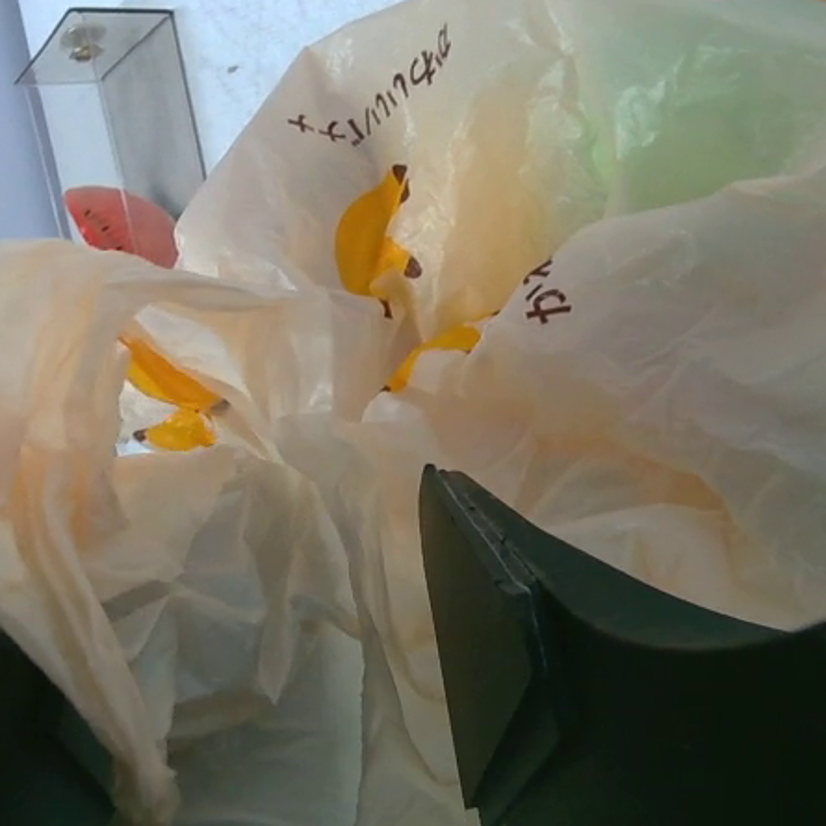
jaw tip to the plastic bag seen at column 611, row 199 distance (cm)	9.8
